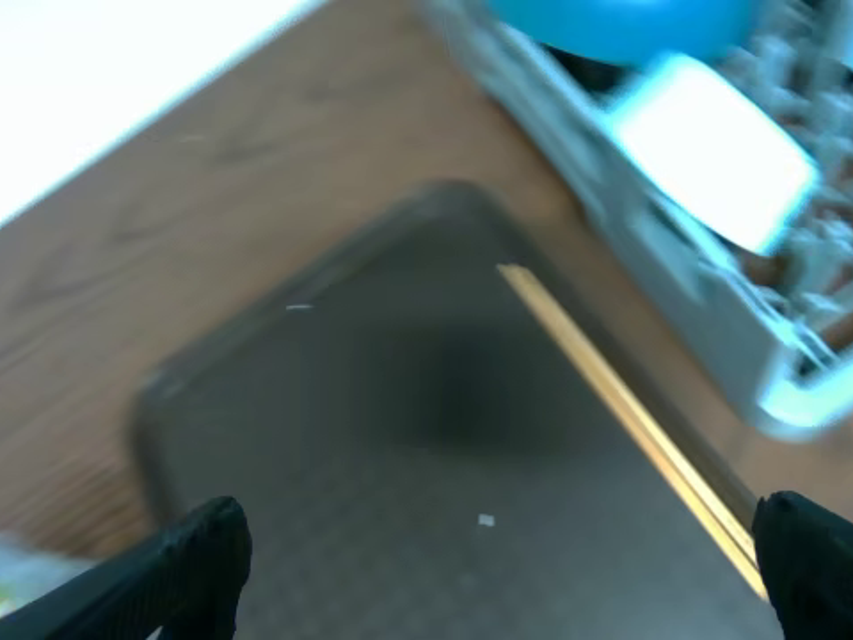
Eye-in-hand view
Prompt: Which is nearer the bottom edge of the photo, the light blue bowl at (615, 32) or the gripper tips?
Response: The gripper tips are closer to the bottom edge than the light blue bowl at (615, 32).

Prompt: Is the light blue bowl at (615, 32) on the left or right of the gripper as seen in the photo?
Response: My answer: right.

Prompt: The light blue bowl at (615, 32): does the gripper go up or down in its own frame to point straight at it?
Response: Shift up.

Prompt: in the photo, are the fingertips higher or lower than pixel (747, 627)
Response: In the photo, the fingertips appear higher than pixel (747, 627).

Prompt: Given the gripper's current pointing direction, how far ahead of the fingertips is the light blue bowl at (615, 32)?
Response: Around 286mm to go.

